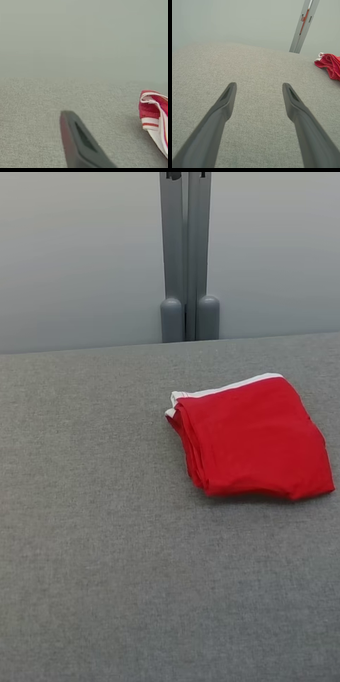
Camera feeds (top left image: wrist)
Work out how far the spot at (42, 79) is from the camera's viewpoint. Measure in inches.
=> Along the camera's viewing axis, the spot at (42, 79) is 17.9 inches out.
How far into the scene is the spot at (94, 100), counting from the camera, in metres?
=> Measured from the camera, the spot at (94, 100) is 0.415 metres away.
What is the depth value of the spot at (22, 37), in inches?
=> The depth of the spot at (22, 37) is 29.3 inches.
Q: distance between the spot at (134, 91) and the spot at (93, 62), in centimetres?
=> The straight-line distance between the spot at (134, 91) and the spot at (93, 62) is 35.3 centimetres.
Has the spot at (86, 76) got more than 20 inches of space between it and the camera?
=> yes
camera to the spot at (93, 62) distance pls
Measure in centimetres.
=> The z-distance from the camera to the spot at (93, 62) is 81.6 centimetres.
